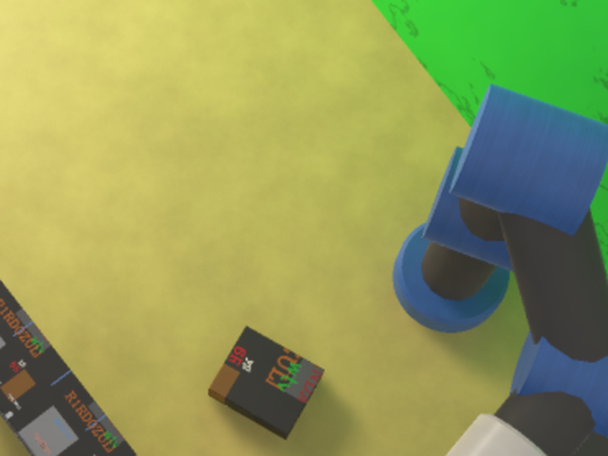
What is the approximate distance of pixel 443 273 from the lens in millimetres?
1136

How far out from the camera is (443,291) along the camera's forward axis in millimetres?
1172

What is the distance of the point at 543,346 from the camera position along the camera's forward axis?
92.3cm

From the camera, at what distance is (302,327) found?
1205 mm

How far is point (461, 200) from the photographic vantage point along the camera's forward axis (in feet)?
3.293

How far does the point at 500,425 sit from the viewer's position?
3.021 ft

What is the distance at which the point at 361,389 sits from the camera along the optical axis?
1.190m

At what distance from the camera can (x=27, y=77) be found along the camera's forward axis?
4.149ft

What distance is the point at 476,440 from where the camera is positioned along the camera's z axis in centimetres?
92.4
